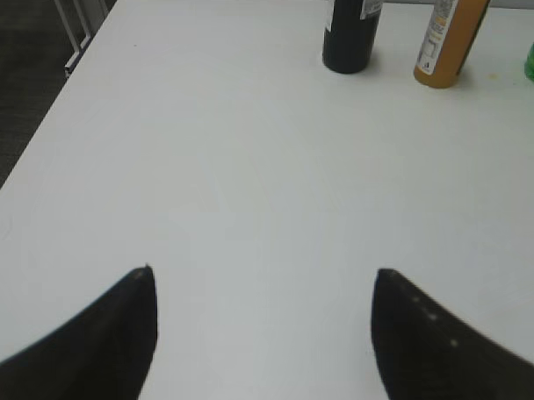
In relation to the juice bottle located at [449, 36], is the dark bottle located at [351, 27] right or left in the image? Answer in JSON.
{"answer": "left"}

What's the vertical direction in the image for the gripper to retreat from the dark bottle located at [351, 27]? Answer in JSON.
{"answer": "down"}

